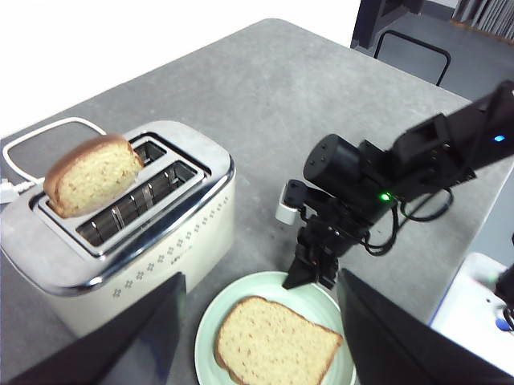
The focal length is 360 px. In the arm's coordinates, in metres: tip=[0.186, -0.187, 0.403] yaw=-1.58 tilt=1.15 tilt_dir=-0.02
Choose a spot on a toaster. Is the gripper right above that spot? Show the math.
Toaster: pixel (91, 264)
Spot straight below the gripper: below the image
Gap right in the image ≈ -0.157 m
Gap up in the image ≈ 0.133 m
Image right, in the arm's axes = (cos(yaw), sin(yaw)) = (cos(-1.58), sin(-1.58)) = (-0.009, -1.000)
Image up, in the arm's axes = (-sin(yaw), cos(yaw)) = (1.000, -0.009)
Move = gap right · image right + gap up · image up = -0.157 · (-0.009, -1.000) + 0.133 · (1.000, -0.009) = (0.134, 0.156) m
Goal = tip + move = (0.186, -0.187) + (0.134, 0.156) = (0.320, -0.031) m
Distance to move = √(0.134² + 0.156²) = 0.206 m
Lined up (within 0.02 m)? 0.206 ≥ 0.02, so no
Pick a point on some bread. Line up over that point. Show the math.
Bread: pixel (97, 170)
Spot straight below the gripper: below the image
Gap right in the image ≈ -0.177 m
Gap up in the image ≈ 0.236 m
Image right, in the arm's axes = (cos(yaw), sin(yaw)) = (cos(-1.58), sin(-1.58)) = (-0.009, -1.000)
Image up, in the arm's axes = (-sin(yaw), cos(yaw)) = (1.000, -0.009)
Move = gap right · image right + gap up · image up = -0.177 · (-0.009, -1.000) + 0.236 · (1.000, -0.009) = (0.238, 0.175) m
Goal = tip + move = (0.186, -0.187) + (0.238, 0.175) = (0.424, -0.012) m
Distance to move = √(0.238² + 0.175²) = 0.295 m
Lined up before moving (within 0.02 m)? 0.295 ≥ 0.02, so no
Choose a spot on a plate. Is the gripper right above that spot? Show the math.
Plate: pixel (307, 300)
Spot straight below the gripper: below the image
Gap right in the image ≈ 0.073 m
Gap up in the image ≈ 0.204 m
Image right, in the arm's axes = (cos(yaw), sin(yaw)) = (cos(-1.58), sin(-1.58)) = (-0.009, -1.000)
Image up, in the arm's axes = (-sin(yaw), cos(yaw)) = (1.000, -0.009)
Move = gap right · image right + gap up · image up = 0.073 · (-0.009, -1.000) + 0.204 · (1.000, -0.009) = (0.203, -0.075) m
Goal = tip + move = (0.186, -0.187) + (0.203, -0.075) = (0.389, -0.262) m
Distance to move = √(0.203² + (-0.075)²) = 0.216 m
Lined up (within 0.02 m)? 0.216 ≥ 0.02, so no
